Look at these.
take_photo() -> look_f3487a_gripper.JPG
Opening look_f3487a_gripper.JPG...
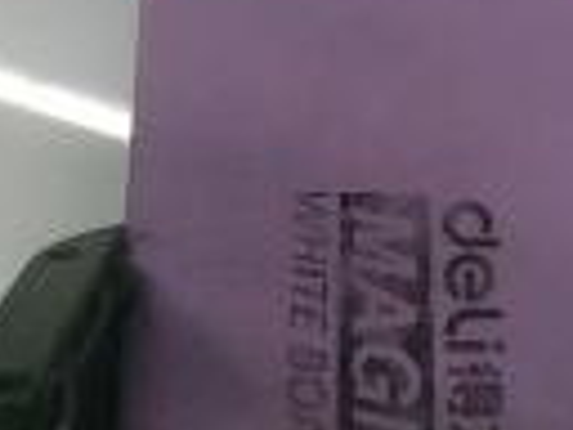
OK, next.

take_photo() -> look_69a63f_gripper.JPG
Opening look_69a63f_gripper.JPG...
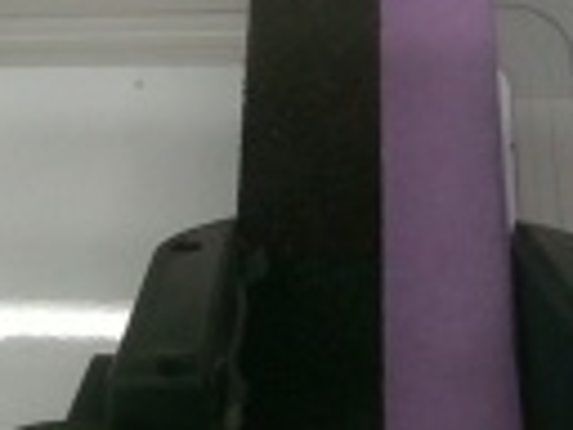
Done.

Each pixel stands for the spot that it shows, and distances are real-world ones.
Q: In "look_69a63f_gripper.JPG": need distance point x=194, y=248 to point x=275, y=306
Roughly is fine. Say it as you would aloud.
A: one centimetre
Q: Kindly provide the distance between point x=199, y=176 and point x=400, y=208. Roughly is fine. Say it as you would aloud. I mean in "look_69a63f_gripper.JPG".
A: seven centimetres
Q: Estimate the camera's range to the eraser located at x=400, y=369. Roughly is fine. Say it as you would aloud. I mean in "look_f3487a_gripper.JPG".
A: eight centimetres
